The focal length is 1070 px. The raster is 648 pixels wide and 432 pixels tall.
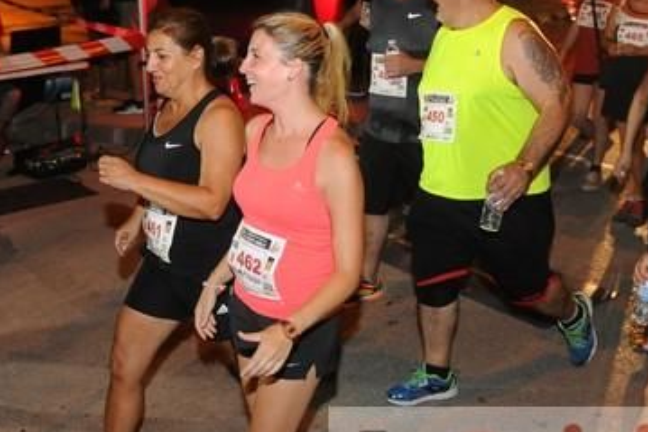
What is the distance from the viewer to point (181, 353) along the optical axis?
18.4 ft

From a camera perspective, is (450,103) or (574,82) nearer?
(450,103)

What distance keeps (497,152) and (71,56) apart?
5604 millimetres

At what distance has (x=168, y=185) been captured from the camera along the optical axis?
143 inches

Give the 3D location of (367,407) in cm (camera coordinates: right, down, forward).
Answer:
(21, 92, 511)

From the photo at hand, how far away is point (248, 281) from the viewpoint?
3438mm

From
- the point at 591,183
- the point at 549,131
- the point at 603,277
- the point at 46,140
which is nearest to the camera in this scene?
the point at 549,131

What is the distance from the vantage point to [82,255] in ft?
22.9

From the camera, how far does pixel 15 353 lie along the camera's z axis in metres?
5.62

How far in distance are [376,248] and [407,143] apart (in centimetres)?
68

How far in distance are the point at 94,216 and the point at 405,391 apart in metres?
3.45

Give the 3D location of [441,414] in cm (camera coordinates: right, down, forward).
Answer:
(55, 94, 503)

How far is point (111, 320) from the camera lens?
6.01 metres

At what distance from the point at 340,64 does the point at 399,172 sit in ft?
8.16

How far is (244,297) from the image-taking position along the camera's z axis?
3.48 meters

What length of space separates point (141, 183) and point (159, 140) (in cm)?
33

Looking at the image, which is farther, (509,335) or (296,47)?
(509,335)

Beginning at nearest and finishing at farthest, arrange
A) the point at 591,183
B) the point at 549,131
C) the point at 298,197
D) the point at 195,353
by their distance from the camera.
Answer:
1. the point at 298,197
2. the point at 549,131
3. the point at 195,353
4. the point at 591,183

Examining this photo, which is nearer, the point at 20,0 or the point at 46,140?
the point at 46,140

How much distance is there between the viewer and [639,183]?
6931 millimetres

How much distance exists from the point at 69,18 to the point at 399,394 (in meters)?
12.2

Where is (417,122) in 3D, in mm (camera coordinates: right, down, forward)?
(510, -510, 5823)

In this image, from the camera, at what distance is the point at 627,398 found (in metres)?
5.21
